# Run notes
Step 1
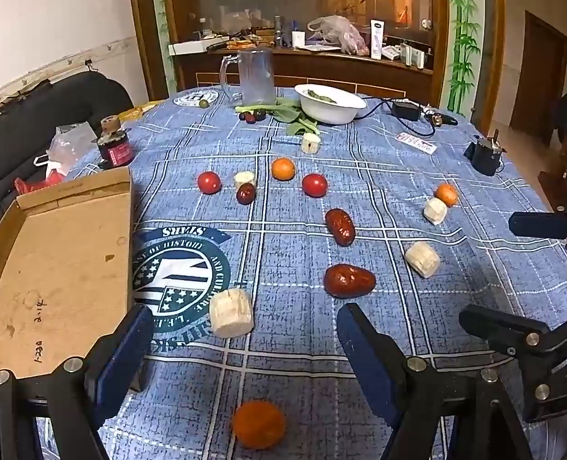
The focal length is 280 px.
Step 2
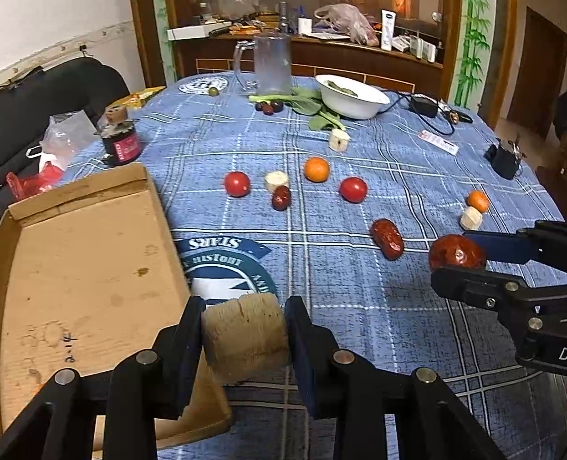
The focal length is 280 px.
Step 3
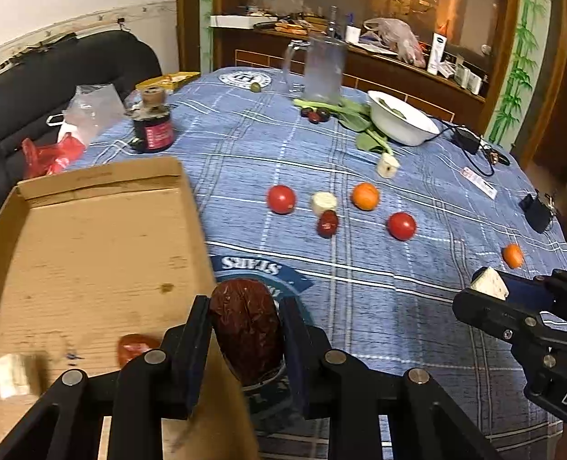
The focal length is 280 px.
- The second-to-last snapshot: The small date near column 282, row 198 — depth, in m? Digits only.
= 0.300
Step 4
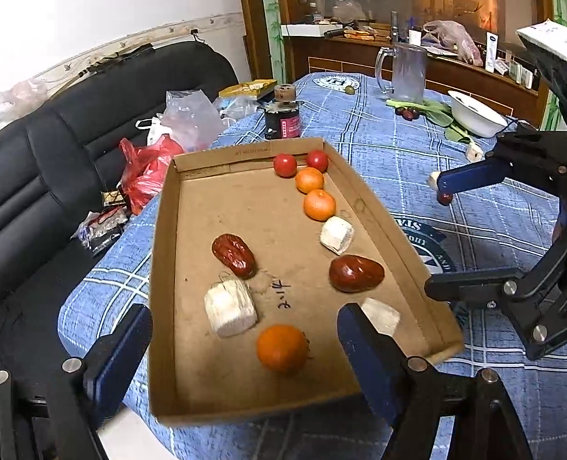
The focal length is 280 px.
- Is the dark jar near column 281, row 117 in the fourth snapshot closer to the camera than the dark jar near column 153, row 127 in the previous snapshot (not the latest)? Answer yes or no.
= No.
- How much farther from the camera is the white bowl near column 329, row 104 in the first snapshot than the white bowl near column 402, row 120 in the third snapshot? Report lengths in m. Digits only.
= 0.075
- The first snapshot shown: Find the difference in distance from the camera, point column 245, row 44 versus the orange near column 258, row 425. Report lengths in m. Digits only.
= 0.880
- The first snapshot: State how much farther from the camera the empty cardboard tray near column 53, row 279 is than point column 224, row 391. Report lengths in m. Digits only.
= 0.046
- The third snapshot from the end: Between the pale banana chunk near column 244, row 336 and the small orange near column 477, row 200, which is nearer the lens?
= pale banana chunk
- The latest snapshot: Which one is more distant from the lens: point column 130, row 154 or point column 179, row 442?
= point column 130, row 154
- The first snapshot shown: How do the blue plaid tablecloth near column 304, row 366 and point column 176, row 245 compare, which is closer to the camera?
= blue plaid tablecloth near column 304, row 366
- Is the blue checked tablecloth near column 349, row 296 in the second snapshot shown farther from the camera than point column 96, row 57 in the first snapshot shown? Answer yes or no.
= No.
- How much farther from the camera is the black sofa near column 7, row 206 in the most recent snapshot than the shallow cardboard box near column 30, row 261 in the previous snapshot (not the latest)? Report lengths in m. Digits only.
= 0.408
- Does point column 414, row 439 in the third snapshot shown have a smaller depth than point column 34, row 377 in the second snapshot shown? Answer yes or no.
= Yes.
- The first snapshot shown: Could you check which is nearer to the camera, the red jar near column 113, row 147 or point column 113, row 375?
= point column 113, row 375
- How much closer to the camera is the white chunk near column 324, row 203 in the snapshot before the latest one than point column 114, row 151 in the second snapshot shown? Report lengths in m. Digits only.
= 0.060
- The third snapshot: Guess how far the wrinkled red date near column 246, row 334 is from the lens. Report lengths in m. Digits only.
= 0.097
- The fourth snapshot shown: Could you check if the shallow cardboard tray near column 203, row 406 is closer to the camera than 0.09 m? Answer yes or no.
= No.
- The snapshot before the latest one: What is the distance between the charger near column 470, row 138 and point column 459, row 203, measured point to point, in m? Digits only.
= 0.283
